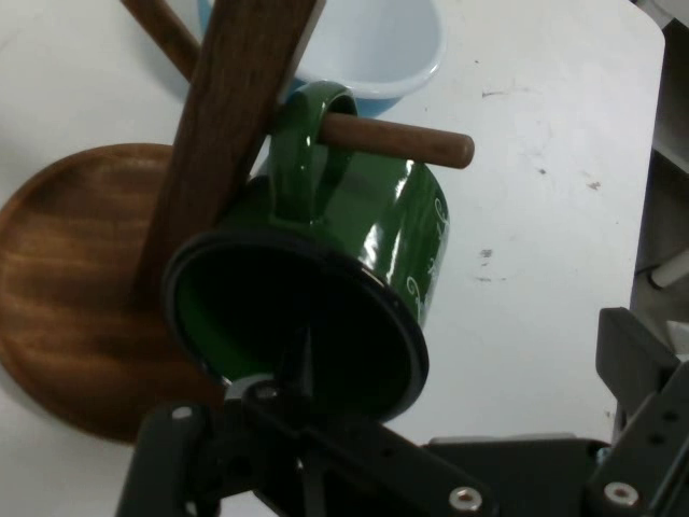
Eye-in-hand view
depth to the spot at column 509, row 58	53 cm
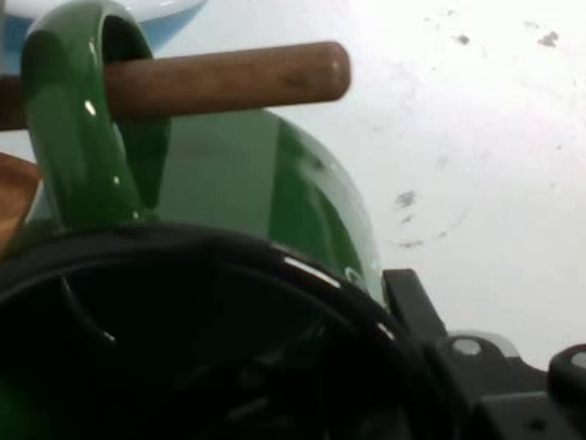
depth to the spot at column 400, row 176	38 cm
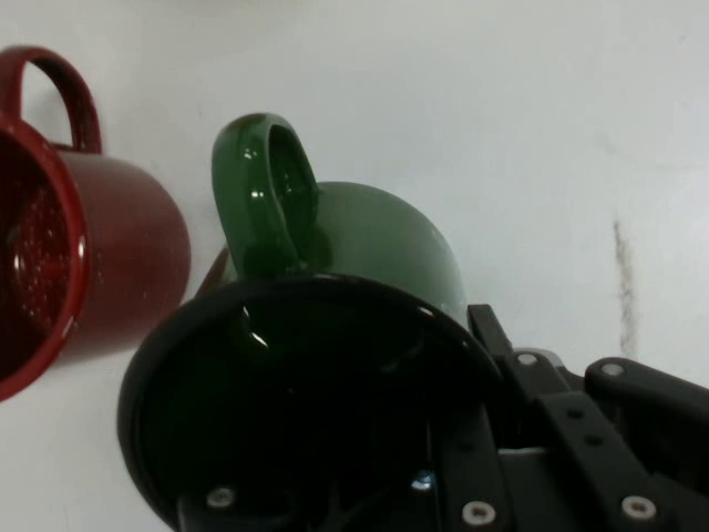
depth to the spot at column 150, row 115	29 cm
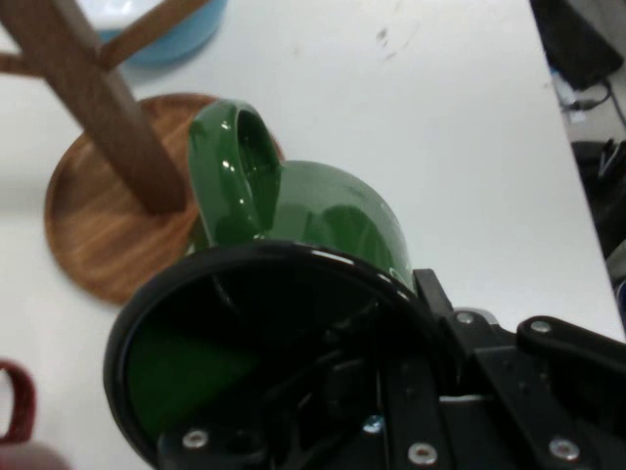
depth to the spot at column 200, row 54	42 cm
